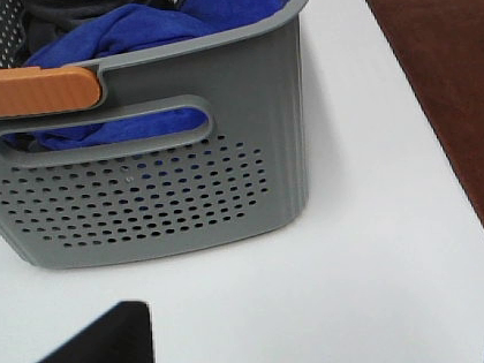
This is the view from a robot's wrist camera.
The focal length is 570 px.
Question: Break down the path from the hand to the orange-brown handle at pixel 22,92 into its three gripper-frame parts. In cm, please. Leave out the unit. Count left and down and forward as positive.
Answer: 14.5, -1.6, 18.5

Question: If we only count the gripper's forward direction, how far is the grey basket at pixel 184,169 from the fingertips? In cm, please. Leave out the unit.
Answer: 24.4

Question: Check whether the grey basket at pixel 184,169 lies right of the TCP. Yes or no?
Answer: No.

